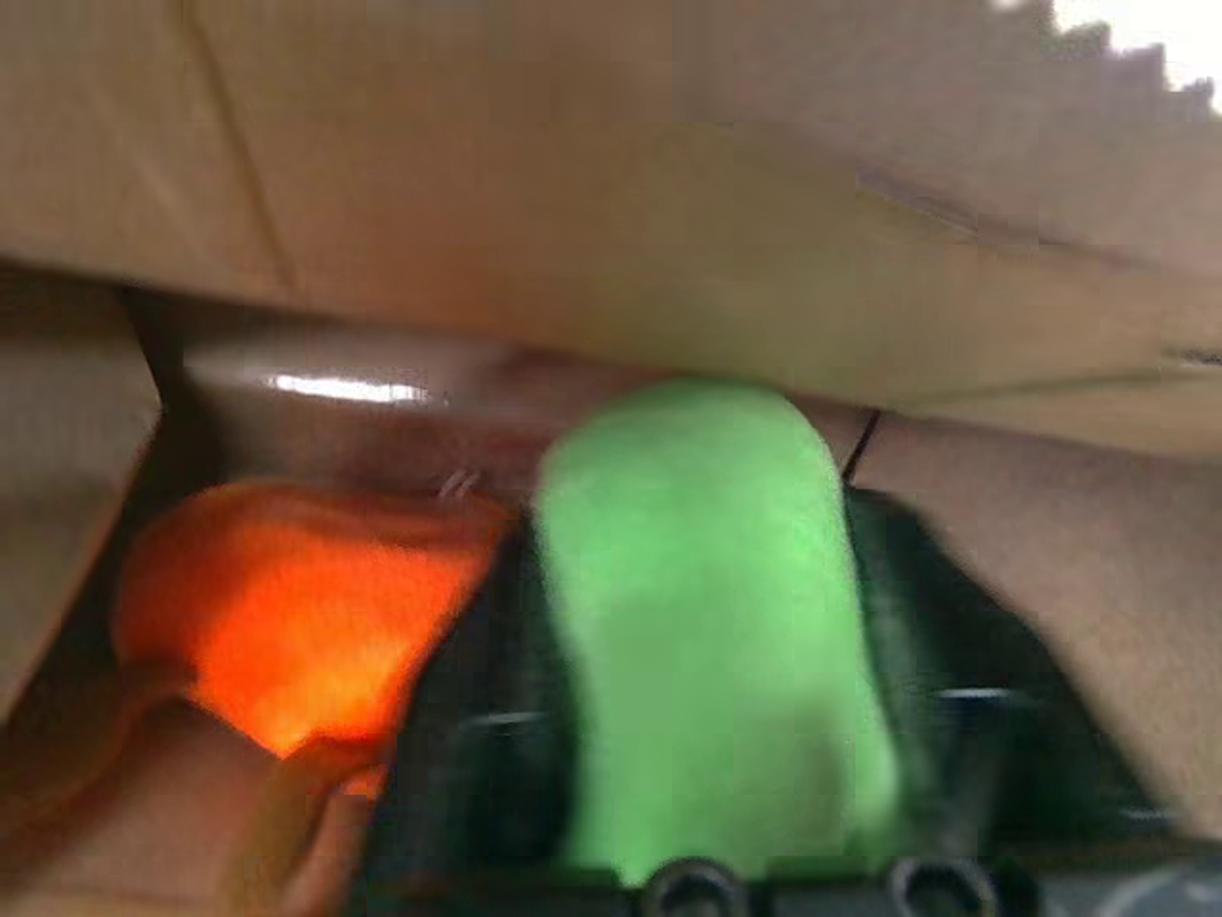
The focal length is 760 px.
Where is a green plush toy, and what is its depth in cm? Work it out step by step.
Location: (701, 581)
Endpoints: (561, 644), (860, 619)
Size in pixels = √((860 − 561)² + (644 − 619)²) = 300 px
Real size ≈ 2.9 cm
Depth = focal length × real size / size in pixels = 760 × 2.9 / 300 = 7.3 cm
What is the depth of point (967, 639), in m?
0.070
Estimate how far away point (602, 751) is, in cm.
6.9
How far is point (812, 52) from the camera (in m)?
0.072
